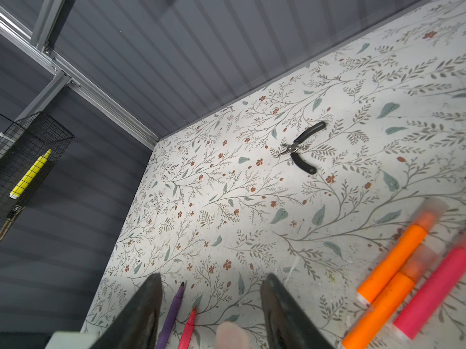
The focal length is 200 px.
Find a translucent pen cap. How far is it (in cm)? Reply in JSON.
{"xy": [433, 207], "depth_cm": 21.2}
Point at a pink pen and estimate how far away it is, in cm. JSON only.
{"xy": [437, 288], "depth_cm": 18.4}
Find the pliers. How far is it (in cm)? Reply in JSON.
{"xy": [292, 147], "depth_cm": 37.3}
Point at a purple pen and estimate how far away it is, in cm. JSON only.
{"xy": [172, 312], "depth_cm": 36.2}
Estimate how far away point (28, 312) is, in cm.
50.0
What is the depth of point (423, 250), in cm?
20.4
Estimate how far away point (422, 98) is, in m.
0.281
